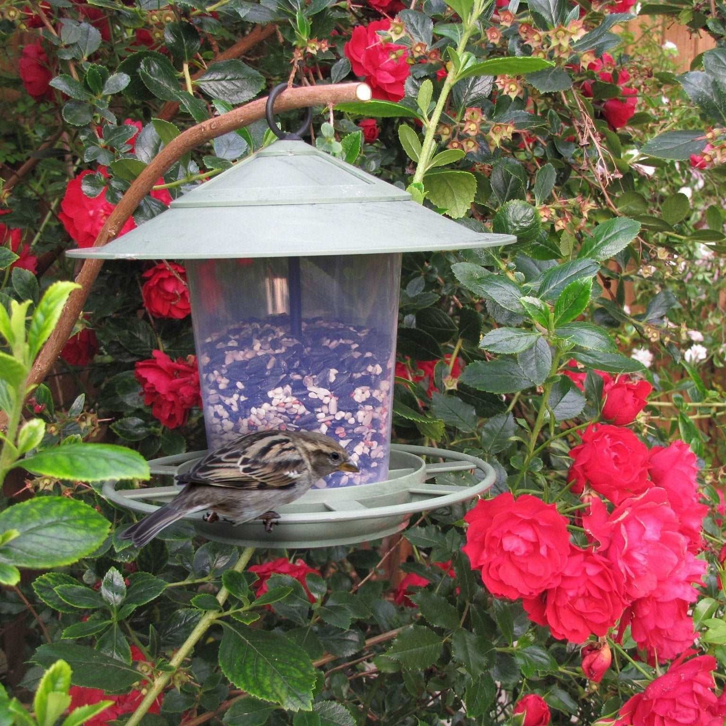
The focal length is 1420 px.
Compute the real length of the green metal roof of feeder near (291, 216). Tell me briefly. Answer: 23.5 centimetres end to end.
Estimate the physical length of the circular feeder base tray from the picture. Answer in a sentence. Answer: That's around 22.3 centimetres.
how wide is the bird feeder near (303, 329), more than 60 centimetres? Answer: No
